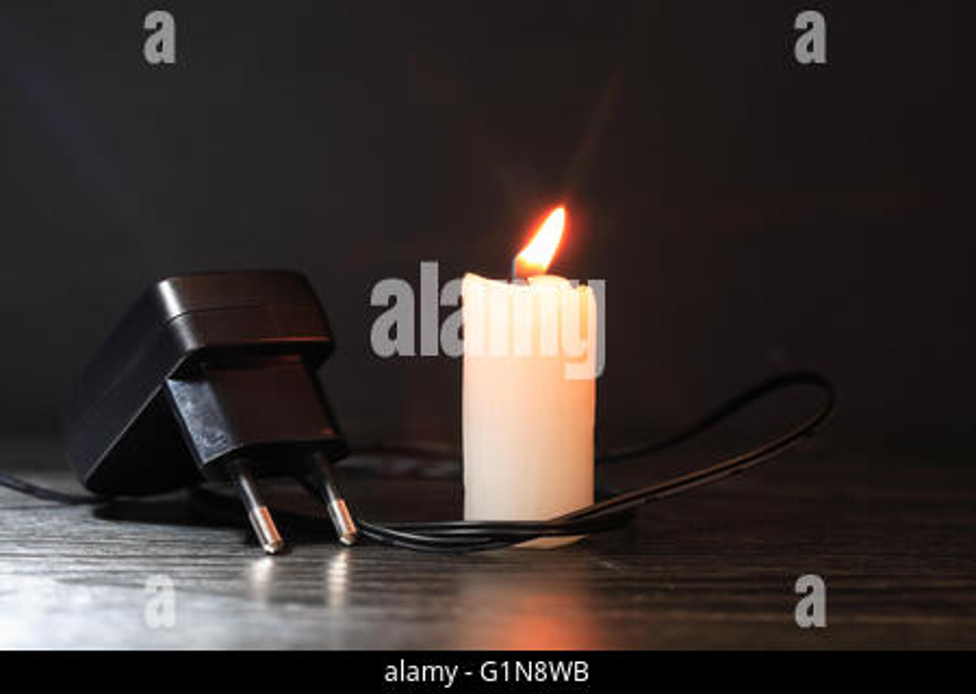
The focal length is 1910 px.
What gripper opening do I need for the white candle? Tell me briefly.

It measures about 2.5 cm.

How wide is the metal plug prong seen at (257, 508), for grasping purposes? Tell me briefly.

Something like 0.4 cm.

What's the depth to the white candle? Tell me briefly.

Approximately 38.1 cm.

Along the viewing direction, how far away is the black power adapter? Tell me briefly.

Depth: 37.6 cm.

What depth would a depth sensor at the camera report for the lit candle flame? Tell me briefly.

Approximately 38.7 cm.

Which object is physically larger, the white candle or the lit candle flame? Tell me briefly.

That would be the white candle.

